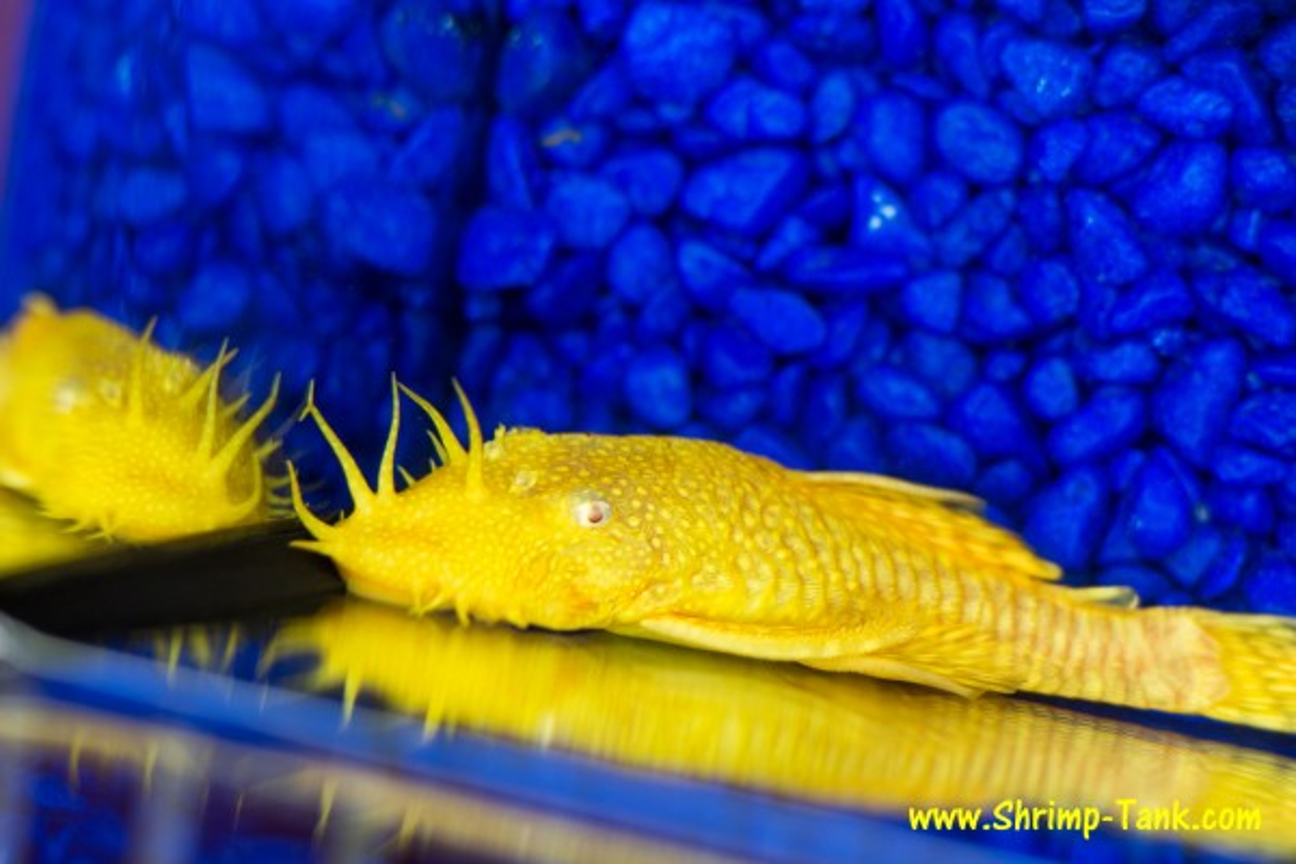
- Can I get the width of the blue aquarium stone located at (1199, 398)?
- about 0.7cm
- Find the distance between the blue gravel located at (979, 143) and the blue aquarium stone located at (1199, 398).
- about 3.4cm
